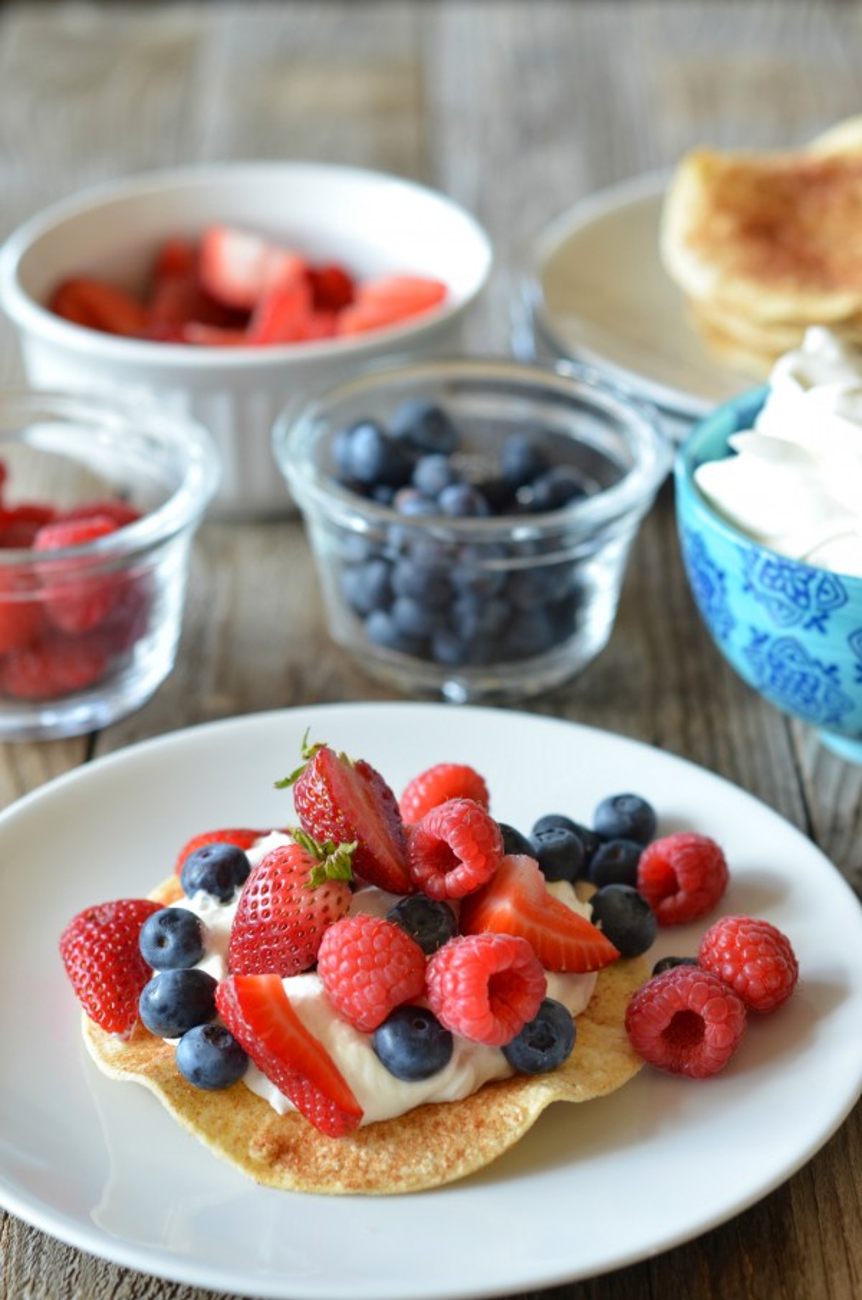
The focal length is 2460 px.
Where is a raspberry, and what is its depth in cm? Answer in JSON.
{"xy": [486, 987], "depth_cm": 48.1}
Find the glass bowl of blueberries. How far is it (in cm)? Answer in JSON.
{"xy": [471, 519], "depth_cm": 65.1}
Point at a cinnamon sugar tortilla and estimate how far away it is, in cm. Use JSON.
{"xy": [385, 1141], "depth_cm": 48.8}
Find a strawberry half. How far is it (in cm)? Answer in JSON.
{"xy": [536, 918], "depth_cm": 50.6}
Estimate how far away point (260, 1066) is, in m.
0.49
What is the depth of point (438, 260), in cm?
81.5
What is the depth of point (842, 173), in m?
0.81
